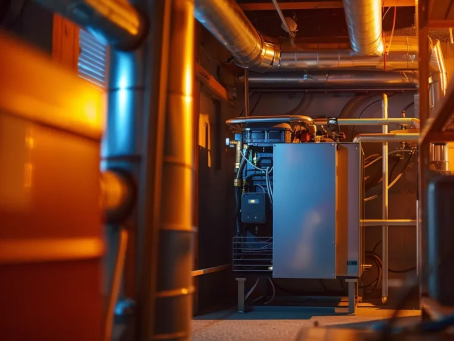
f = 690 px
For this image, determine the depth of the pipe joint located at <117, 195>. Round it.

about 251 cm

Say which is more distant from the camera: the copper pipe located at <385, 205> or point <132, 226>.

the copper pipe located at <385, 205>

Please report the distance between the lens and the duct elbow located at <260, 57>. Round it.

about 436 cm

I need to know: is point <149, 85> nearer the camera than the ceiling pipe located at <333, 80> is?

yes

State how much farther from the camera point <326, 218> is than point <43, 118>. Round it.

about 208 cm

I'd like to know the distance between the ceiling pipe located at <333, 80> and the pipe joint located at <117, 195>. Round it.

about 249 cm

